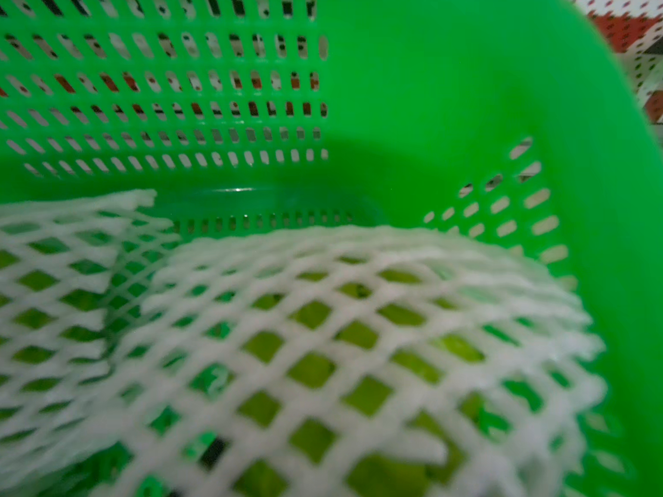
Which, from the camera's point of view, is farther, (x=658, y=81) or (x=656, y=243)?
(x=658, y=81)

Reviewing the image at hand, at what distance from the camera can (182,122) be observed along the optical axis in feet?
0.401

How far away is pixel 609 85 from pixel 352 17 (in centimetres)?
7.1

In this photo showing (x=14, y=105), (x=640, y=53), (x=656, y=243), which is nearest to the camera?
(x=656, y=243)

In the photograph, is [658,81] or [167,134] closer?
[167,134]

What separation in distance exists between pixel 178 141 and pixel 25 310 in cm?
7.8

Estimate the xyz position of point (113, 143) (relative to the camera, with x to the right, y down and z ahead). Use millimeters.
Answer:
(-94, -43, 130)

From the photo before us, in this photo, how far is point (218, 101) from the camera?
11.6 cm

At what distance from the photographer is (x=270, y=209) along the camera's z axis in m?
0.154

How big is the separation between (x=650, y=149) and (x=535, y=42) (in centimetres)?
3.7

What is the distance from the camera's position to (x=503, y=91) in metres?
0.083

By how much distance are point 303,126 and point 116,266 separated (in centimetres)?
8.6

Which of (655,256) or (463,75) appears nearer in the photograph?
(655,256)

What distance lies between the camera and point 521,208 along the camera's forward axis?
0.088m

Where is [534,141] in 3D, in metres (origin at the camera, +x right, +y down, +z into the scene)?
(0.059, -0.029, 0.080)

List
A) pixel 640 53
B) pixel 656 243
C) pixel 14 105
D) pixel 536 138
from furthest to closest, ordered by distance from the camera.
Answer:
pixel 640 53 > pixel 14 105 > pixel 536 138 > pixel 656 243

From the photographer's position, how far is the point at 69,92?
0.109 metres

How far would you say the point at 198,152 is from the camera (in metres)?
0.135

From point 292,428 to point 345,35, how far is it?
0.105 m

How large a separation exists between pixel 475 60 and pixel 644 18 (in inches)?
6.38

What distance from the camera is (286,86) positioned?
0.113 metres

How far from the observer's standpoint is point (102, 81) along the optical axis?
0.107 metres

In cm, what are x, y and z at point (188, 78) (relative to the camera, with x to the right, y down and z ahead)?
(-5.2, -5.9, 10.9)
